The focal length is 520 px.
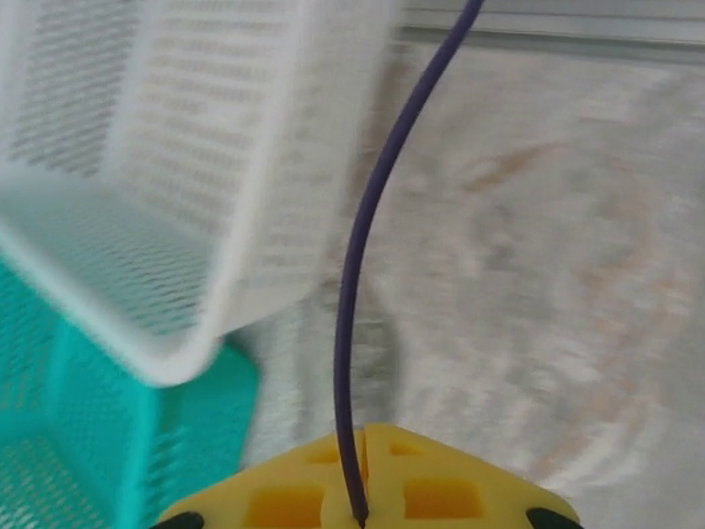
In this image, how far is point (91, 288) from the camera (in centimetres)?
29.3

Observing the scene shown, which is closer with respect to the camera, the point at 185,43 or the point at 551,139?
the point at 551,139

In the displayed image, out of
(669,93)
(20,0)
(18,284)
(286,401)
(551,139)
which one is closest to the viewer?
(669,93)

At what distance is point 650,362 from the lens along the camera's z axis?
0.682 feet

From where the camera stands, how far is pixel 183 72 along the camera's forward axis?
1.371 ft

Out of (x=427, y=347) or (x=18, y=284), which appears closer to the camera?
(x=427, y=347)

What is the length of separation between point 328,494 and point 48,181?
1.525ft

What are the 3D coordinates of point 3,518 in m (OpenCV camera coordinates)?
(-0.289, 0.211, 0.435)

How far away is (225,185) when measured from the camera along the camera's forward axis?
14.84 inches

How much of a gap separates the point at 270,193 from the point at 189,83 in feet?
0.826

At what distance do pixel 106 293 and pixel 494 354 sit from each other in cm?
20.8

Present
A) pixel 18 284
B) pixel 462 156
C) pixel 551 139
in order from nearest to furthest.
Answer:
pixel 551 139
pixel 462 156
pixel 18 284

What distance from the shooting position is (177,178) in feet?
1.353

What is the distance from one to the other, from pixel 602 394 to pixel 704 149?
0.347ft

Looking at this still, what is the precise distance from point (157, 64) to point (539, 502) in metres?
0.470

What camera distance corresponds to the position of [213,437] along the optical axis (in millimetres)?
308

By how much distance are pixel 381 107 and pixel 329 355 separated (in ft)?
0.484

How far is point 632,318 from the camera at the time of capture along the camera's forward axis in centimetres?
21.2

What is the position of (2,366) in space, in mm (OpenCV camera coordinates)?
(-338, 98, 504)

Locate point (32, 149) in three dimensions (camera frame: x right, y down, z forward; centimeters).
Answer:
(-27.0, -9.7, 43.8)

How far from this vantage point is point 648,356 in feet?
0.684

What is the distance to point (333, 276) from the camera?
0.313m

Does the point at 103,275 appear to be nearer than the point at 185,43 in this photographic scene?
Yes
